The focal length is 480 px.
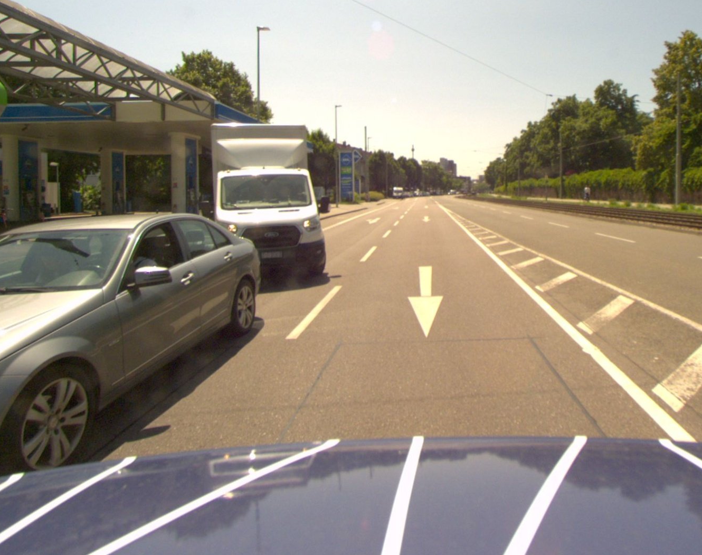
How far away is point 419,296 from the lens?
7735 mm

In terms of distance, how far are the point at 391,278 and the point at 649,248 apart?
769 cm

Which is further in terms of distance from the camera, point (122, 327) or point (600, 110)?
point (600, 110)

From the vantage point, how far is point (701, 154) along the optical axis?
33229 millimetres

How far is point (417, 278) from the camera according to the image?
9298 millimetres

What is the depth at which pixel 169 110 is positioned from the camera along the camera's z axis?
70.2ft

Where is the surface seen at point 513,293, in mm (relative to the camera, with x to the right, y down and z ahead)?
(2640, 251, 7551)

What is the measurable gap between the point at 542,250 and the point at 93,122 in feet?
65.2

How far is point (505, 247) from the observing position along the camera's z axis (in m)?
13.2

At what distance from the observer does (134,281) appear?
4.49m

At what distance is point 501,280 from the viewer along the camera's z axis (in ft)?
28.3

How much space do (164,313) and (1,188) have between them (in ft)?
94.9

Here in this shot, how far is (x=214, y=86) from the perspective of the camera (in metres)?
48.9

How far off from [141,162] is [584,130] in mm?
55402

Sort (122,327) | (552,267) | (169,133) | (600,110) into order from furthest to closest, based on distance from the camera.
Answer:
(600,110), (169,133), (552,267), (122,327)

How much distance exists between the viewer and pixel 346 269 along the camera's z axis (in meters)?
11.1

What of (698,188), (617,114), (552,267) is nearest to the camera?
(552,267)

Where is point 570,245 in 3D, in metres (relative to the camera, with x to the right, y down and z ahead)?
(6.37, -0.87, 13.09)

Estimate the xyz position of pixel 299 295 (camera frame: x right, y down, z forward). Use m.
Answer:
(-0.79, 0.26, 8.47)

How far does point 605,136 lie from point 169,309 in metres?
68.3

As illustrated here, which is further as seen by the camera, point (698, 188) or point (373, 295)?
point (698, 188)

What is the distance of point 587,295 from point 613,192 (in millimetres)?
49324

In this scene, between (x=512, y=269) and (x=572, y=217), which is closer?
(x=512, y=269)
